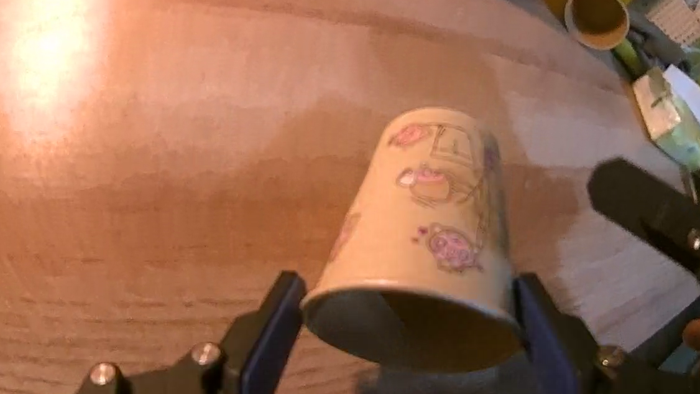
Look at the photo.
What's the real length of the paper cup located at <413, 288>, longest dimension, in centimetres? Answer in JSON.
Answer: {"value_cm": 9.2}
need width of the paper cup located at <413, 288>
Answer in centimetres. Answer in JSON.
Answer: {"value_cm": 5.3}
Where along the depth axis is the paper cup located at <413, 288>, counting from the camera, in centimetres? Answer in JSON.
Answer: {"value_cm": 8.7}
